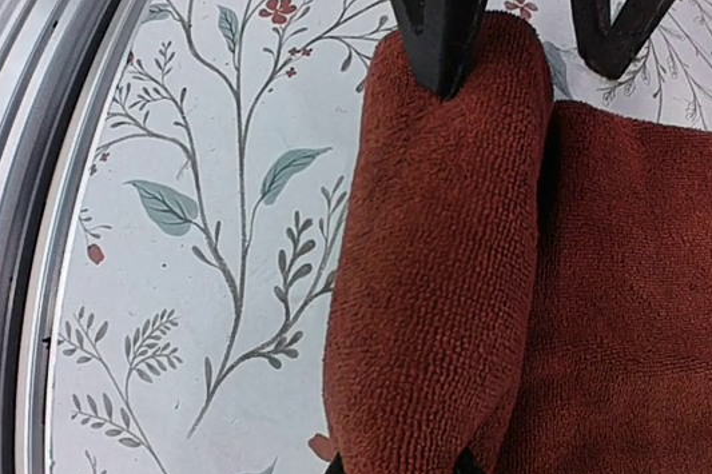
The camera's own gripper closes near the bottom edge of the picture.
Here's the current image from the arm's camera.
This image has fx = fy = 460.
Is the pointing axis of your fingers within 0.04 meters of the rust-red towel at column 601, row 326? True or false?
false
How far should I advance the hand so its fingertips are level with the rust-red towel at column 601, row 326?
3.9 centimeters
